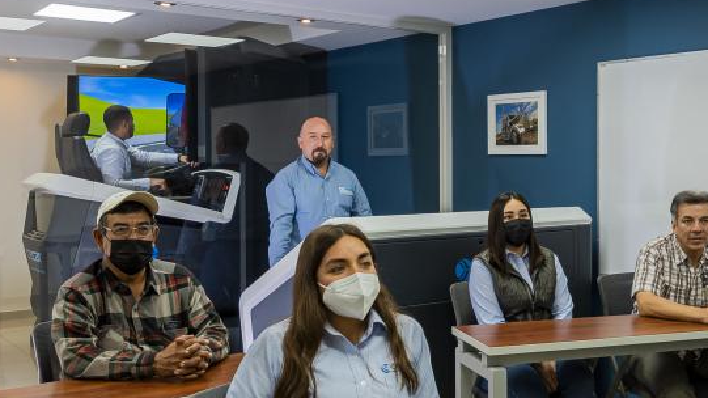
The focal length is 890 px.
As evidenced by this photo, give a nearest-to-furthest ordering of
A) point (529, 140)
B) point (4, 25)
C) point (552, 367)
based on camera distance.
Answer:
point (552, 367), point (4, 25), point (529, 140)

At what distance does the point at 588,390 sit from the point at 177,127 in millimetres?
2755

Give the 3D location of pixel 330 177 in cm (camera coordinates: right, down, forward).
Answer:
(-14, -12, 566)

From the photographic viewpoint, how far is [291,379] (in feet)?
7.11

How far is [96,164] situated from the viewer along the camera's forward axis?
192 inches

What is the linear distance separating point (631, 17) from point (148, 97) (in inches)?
110

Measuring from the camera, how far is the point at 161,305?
304 centimetres

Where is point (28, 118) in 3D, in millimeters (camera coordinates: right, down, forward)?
(-1646, -394, 4746)

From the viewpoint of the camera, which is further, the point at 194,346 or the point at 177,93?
the point at 177,93

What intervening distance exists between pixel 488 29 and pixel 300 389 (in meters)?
4.36

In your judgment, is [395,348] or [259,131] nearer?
[395,348]

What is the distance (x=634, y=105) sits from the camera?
517 cm

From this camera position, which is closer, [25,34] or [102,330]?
[102,330]

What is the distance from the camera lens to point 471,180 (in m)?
6.21

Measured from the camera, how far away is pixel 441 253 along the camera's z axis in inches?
177

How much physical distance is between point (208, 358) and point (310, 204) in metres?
2.67

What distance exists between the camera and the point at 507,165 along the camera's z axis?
598cm

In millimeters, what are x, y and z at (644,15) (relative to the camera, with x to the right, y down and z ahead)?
(1680, -1050, 5119)

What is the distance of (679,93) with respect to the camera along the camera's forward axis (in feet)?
16.1

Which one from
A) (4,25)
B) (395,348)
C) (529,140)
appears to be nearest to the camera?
(395,348)

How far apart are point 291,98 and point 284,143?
0.95ft

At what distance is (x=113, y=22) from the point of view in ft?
16.5

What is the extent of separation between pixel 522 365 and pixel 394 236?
89 cm
